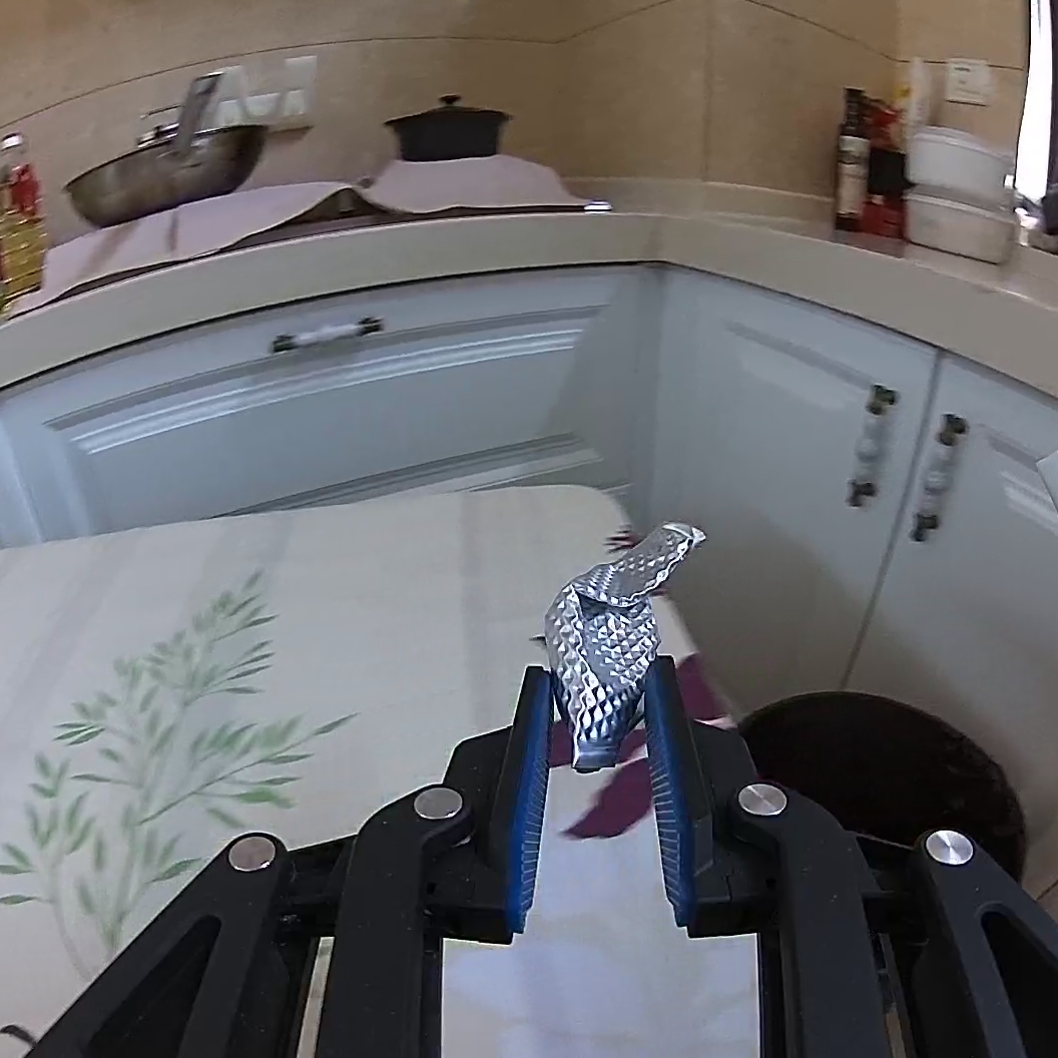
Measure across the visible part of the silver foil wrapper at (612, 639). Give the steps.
Real span ≈ 2.6 cm
Opposite edges: (546, 615), (655, 656)
Apparent span = √((655 − 546)² + (656 − 615)²) = 116 px
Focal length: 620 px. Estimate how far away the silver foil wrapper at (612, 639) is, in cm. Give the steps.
Distance from the camera = focal length × real span ÷ apparent span = 620 × 2.6 ÷ 116 = 13.9 cm
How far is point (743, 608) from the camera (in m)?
0.78
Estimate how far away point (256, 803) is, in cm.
21.1
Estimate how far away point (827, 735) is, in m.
0.51
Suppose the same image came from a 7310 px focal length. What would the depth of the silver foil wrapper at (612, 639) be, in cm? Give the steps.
Distance from the camera = focal length × real span ÷ apparent span = 7310 × 2.6 ÷ 116 = 163.8 cm
